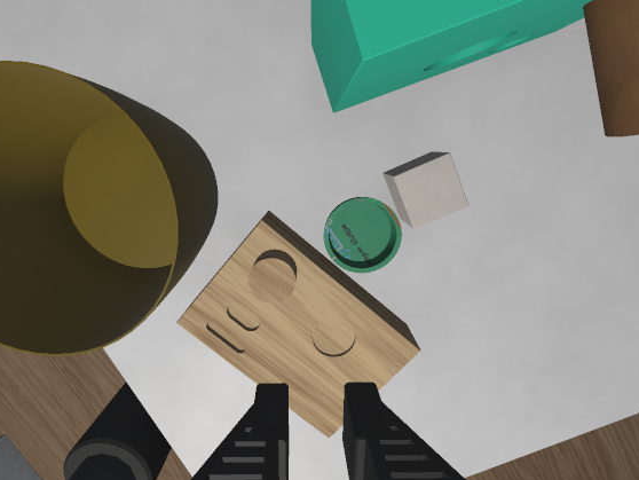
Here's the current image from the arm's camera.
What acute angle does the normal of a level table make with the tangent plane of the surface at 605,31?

6 deg

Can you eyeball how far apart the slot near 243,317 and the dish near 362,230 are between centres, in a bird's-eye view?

11.2 cm

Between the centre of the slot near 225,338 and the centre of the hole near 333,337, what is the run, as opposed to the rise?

8.6 cm

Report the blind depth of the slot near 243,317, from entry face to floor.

0.5 cm

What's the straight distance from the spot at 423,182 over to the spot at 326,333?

13.7 cm

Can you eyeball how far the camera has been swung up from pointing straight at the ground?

14 deg

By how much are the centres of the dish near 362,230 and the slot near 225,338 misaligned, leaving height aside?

13.5 cm

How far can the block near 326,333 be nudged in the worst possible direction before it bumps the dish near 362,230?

0.5 cm

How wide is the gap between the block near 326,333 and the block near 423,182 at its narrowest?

6.7 cm

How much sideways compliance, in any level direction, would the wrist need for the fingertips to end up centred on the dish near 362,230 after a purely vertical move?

4.0 cm

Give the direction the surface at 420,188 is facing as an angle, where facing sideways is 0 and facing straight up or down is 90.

90 deg

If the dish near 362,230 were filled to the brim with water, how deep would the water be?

1.5 cm

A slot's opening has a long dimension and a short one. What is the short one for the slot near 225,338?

0.8 cm

